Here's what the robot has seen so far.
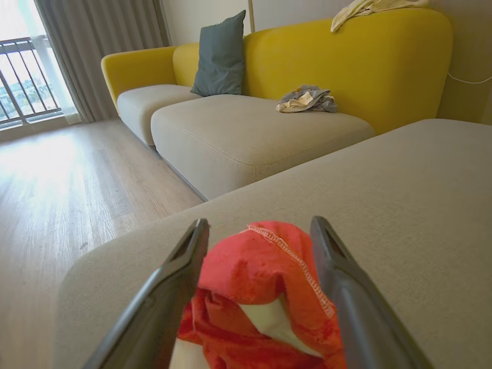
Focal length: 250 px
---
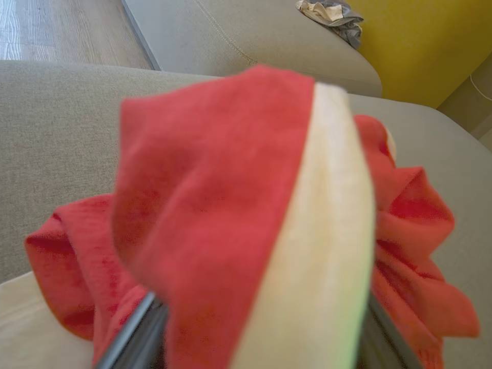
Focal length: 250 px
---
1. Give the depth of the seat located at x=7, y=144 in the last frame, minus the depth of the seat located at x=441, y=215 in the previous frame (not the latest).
-18cm
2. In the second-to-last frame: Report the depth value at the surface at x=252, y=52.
134cm
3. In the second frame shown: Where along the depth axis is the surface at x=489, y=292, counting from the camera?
25cm
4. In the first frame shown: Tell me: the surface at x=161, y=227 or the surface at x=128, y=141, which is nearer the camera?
The surface at x=161, y=227
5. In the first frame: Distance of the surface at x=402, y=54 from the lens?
75cm
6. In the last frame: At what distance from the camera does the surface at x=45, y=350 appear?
12cm
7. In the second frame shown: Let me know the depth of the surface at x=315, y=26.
66cm
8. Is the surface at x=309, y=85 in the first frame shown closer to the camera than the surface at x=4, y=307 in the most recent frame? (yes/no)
No
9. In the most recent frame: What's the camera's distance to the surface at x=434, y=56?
66cm
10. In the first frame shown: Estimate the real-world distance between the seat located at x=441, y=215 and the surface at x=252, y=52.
125cm
